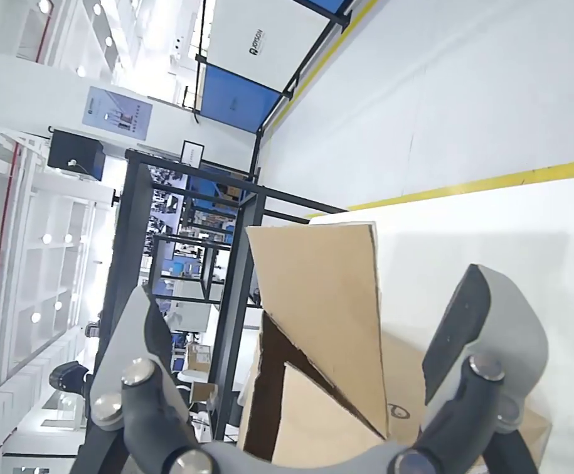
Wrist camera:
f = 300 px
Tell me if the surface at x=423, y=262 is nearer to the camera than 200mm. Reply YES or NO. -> NO
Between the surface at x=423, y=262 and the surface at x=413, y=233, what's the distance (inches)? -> 1.8in
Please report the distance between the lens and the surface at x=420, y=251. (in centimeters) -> 37.7cm
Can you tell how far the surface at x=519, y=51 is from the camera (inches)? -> 37.1in
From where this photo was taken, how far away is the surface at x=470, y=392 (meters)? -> 0.061m
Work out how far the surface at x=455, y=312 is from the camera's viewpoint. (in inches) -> 3.3in
